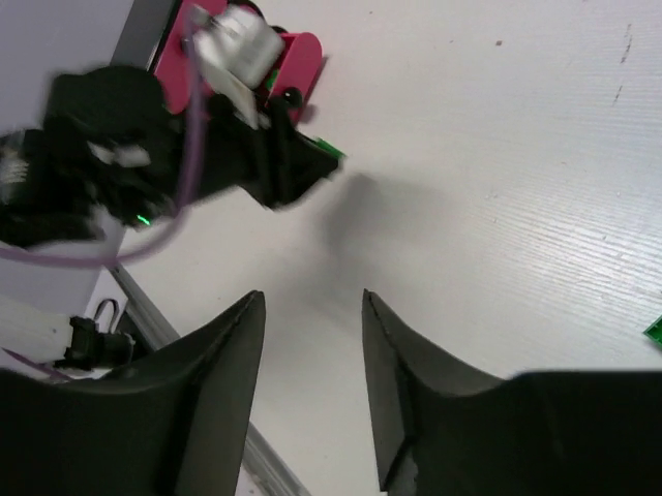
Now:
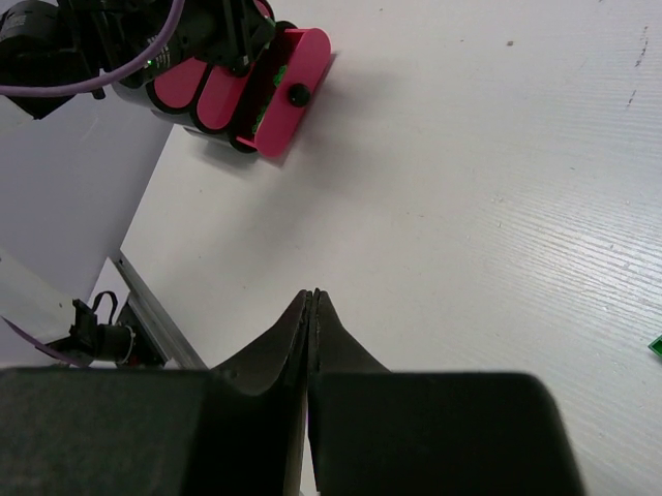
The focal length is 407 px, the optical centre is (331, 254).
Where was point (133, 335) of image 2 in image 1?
[133, 342]
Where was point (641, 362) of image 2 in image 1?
[637, 348]
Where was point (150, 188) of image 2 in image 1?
hidden
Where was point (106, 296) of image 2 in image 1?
[108, 303]
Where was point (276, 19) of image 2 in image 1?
[268, 23]
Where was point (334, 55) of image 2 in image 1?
[326, 58]
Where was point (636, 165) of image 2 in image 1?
[625, 158]
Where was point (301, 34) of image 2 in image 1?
[292, 39]
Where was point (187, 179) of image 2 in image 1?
hidden
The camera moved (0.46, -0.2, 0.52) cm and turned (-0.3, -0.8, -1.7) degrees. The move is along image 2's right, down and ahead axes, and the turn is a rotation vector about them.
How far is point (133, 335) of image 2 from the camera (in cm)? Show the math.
In image 1: (133, 342)
Lens distortion: small
With the camera's turn undone = (133, 342) rotated by (0.3, 0.8, 1.7) degrees = (138, 333)
Shift in x = 138 - 133 = 5 px, too small to triangulate
Estimated depth ≈ 70.4 cm
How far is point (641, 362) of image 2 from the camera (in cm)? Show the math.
In image 1: (637, 348)
Lens distortion: small
With the camera's turn undone = (637, 348) rotated by (0.3, 0.8, 1.7) degrees = (643, 356)
Shift in y = 356 - 362 = -6 px, too small to triangulate
Estimated depth ≈ 25.3 cm
